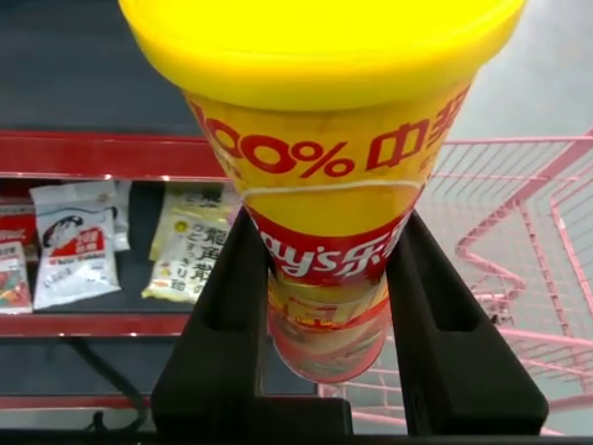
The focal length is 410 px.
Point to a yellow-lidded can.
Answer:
[324, 186]

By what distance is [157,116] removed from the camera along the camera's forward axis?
13.37 inches

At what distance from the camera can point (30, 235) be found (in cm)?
69.0

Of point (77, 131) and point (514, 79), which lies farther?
point (514, 79)

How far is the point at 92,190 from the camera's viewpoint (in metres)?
0.735

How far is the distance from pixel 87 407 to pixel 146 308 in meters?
0.510

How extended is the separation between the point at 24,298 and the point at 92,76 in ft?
1.550

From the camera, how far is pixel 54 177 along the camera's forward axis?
343 millimetres

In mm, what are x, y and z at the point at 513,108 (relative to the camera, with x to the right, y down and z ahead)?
(1065, -563, 1999)

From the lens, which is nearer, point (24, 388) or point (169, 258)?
point (169, 258)

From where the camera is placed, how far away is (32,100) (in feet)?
1.121

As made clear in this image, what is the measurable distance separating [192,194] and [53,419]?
2.350ft

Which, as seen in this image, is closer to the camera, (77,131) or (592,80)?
(77,131)

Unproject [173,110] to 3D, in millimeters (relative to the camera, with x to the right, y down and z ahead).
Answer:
(-107, -97, 347)

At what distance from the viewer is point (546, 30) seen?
243.3 centimetres

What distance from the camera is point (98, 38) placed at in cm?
40.8

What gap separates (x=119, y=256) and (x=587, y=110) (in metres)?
2.317

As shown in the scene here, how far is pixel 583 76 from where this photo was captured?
86.99 inches
